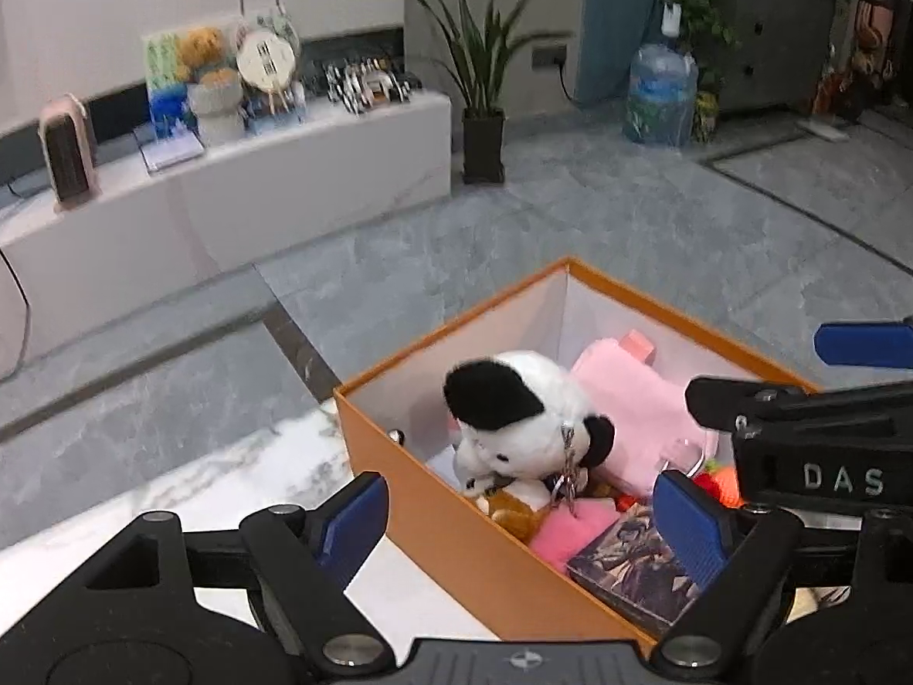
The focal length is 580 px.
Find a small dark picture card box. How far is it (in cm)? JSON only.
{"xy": [630, 570], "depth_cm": 26.6}
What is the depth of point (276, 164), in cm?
123.9
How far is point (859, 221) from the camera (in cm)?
179.9
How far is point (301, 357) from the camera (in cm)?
108.9
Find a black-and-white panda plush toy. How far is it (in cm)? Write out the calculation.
Location: (514, 406)
Endpoints: (525, 351), (533, 480)
Size in the image = √((533 − 525)² + (480 − 351)²) = 129 px
Actual size ≈ 7.1 cm
Distance = focal length × actual size / size in the image = 580 × 7.1 / 129 = 31.9 cm
